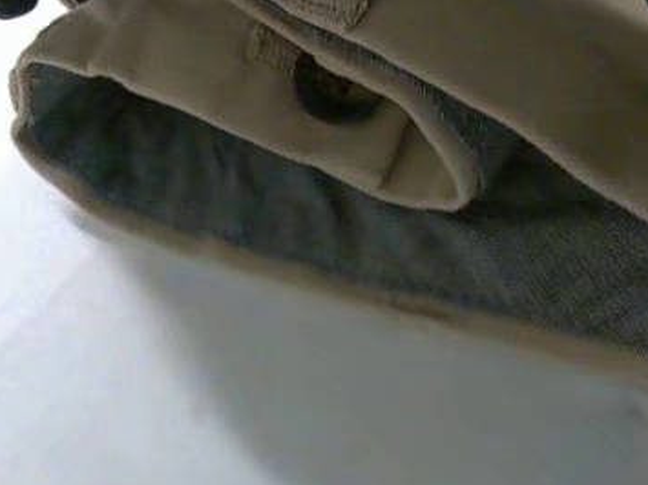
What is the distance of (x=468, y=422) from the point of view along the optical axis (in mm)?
141

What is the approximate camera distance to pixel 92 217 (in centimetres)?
19.5

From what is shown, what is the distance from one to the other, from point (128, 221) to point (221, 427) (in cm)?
6.4

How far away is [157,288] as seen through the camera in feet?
0.573

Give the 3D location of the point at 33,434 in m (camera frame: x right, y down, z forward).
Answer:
(-0.065, 0.043, 0.162)

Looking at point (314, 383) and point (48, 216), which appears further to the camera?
point (48, 216)

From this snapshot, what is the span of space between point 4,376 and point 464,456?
0.362ft

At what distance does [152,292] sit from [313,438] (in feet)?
0.183

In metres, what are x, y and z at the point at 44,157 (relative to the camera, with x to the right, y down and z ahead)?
(-0.079, -0.024, 0.197)

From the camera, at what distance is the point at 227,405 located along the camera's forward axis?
0.154 meters

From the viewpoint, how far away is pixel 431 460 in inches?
5.45

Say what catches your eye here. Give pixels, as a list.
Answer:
- folded waistband [429, 44]

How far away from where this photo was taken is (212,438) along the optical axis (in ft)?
0.494

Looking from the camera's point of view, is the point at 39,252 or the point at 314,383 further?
the point at 39,252

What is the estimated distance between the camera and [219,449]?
0.149 meters

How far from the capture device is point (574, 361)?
142mm

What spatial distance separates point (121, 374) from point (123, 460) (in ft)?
0.065
